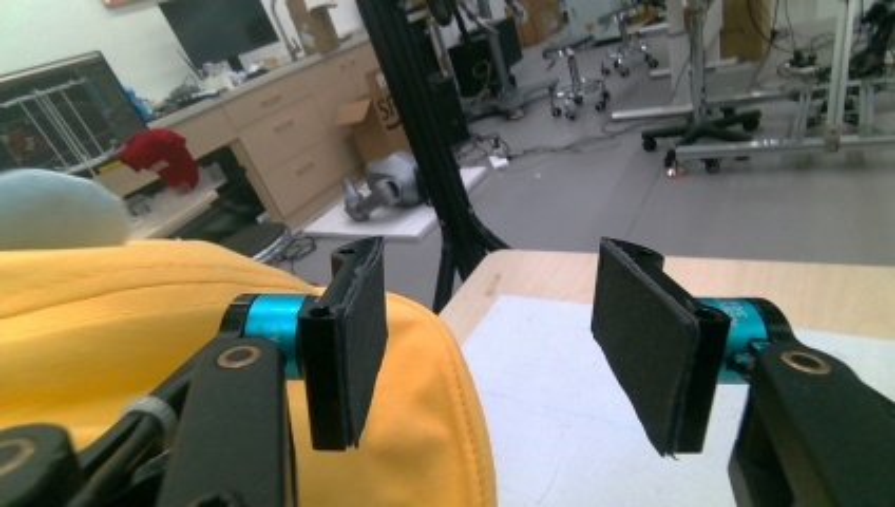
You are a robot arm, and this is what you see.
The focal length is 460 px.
Work out how far the monitor at (222, 28) is from the hat at (157, 153). [m] A rough figure will do. Digits only.
=> 1.9
Compute the depth of the hat in camera coordinates. [m] A rough figure will do. Digits only.
=> 1.3
Say the depth of the monitor at (222, 28). [m] A rough figure will do. Digits only.
=> 2.7
